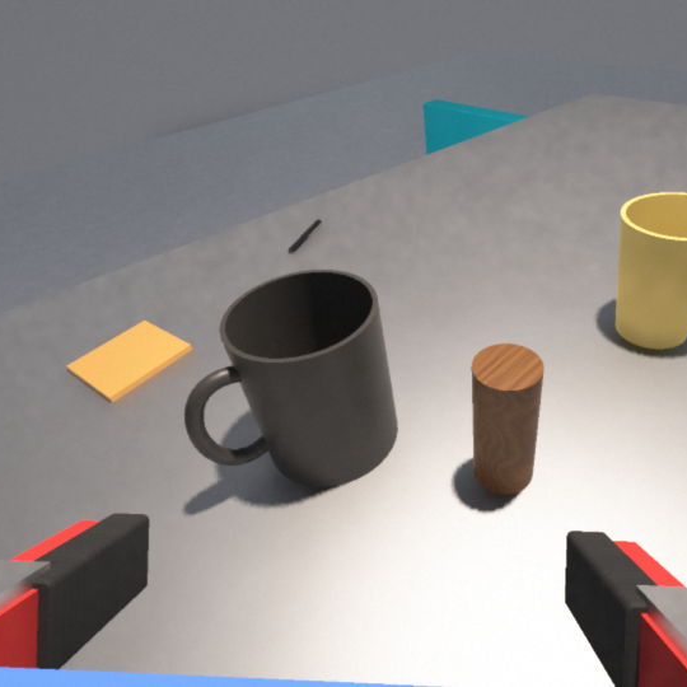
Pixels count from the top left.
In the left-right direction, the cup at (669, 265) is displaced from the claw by 18.3cm right.
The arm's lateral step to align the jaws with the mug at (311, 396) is 3.9cm left.
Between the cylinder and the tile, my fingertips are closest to the cylinder.
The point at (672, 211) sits 36.3cm from the gripper's fingertips.
